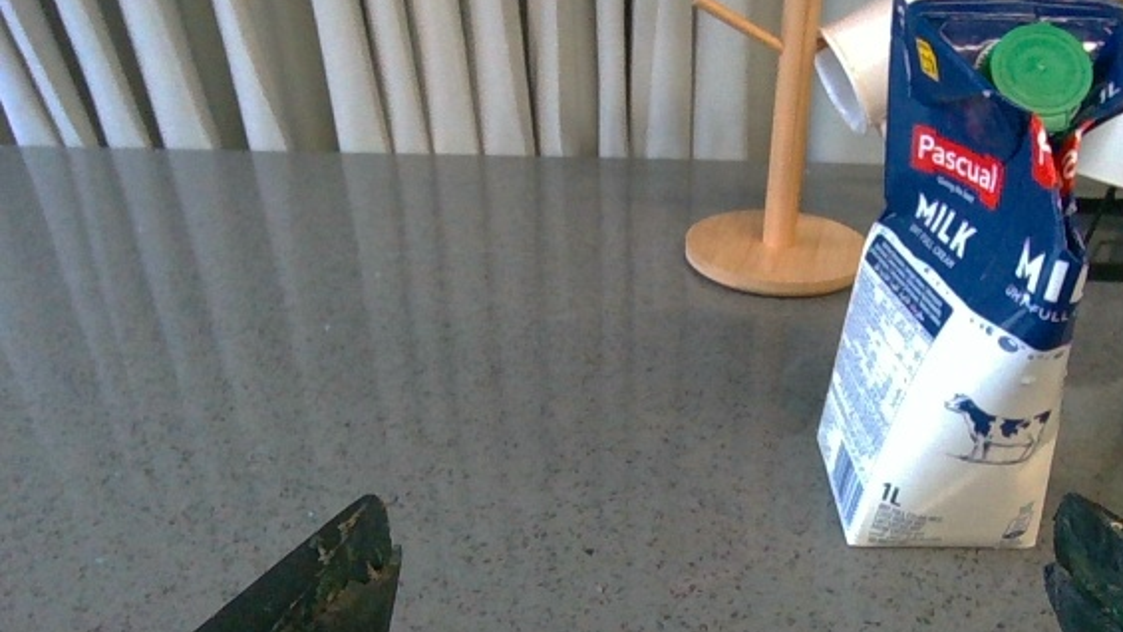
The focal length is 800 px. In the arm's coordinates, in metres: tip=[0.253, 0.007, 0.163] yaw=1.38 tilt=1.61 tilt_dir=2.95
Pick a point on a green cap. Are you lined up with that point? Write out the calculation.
Green cap: pixel (1040, 64)
Going straight down, the gripper lands: below the picture
Offset right in the picture: about 0.110 m
Offset up in the picture: about 0.160 m
Picture right, in the arm's axes = (cos(yaw), sin(yaw)) = (cos(1.38), sin(1.38)) = (0.190, 0.982)
Picture up, in the arm's axes = (-sin(yaw), cos(yaw)) = (-0.982, 0.190)
Move = offset right * picture right + offset up * picture up = 0.110 * (0.190, 0.982) + 0.160 * (-0.982, 0.190) = (-0.136, 0.138) m
New position = tip + move = (0.253, 0.007) + (-0.136, 0.138) = (0.117, 0.145) m
Length of the move = sqrt((-0.136)^2 + 0.138^2) = 0.194 m
Lined up (within 0.02 m)? 0.194 >= 0.02, so no
